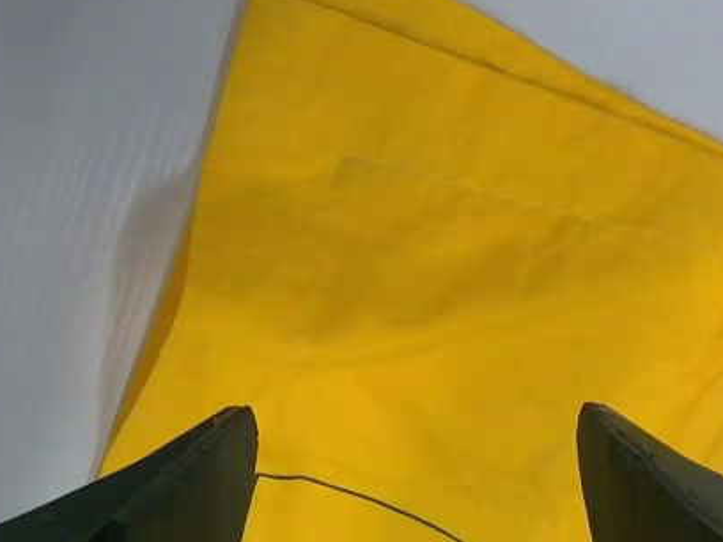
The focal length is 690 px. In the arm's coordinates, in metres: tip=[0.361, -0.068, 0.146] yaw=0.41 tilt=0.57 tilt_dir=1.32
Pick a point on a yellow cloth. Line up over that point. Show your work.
Yellow cloth: pixel (454, 241)
Where the gripper would land: (293, 250)
Offset right in the picture ~ 0.065 m
Offset up in the picture ~ -0.004 m
Picture right, in the arm's axes = (cos(yaw), sin(yaw)) = (cos(0.41), sin(0.41)) = (0.917, 0.399)
Picture up, in the arm's axes = (-sin(yaw), cos(yaw)) = (-0.399, 0.917)
Move = offset right * picture right + offset up * picture up = 0.065 * (0.917, 0.399) + (-0.004) * (-0.399, 0.917) = (0.061, 0.022) m
Goal = tip + move = (0.361, -0.068) + (0.061, 0.022) = (0.422, -0.046) m
Distance to move = sqrt(0.061**2 + 0.022**2) = 0.065 m
Already lined up (within 0.02 m)? 0.065 >= 0.02, so no
